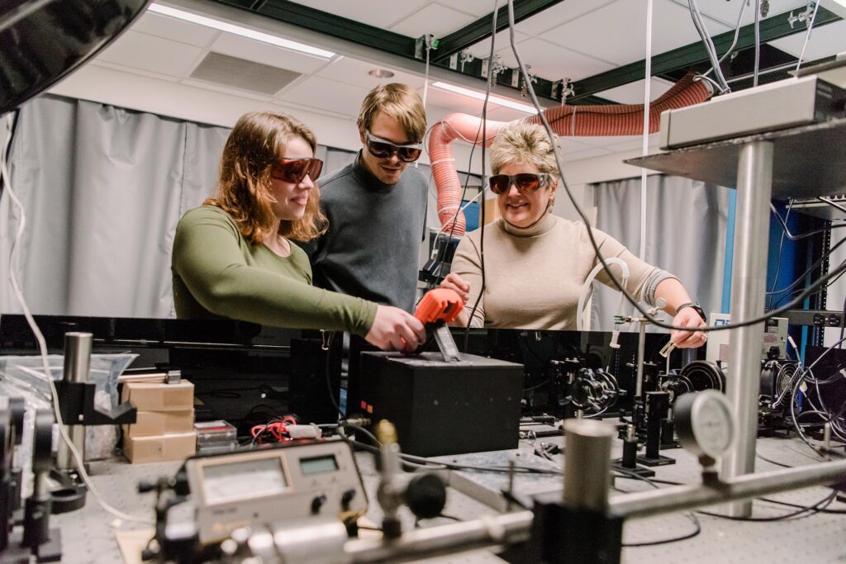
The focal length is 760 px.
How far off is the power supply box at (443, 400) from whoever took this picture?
That's 1.23 meters.
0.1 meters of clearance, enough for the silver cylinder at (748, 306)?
yes
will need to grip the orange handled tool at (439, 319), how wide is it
About 0.08 meters, judging by the image.
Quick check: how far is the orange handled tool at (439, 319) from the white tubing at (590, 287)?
Roughly 0.77 meters.
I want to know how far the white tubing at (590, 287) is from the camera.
I'd estimate 1.96 meters.
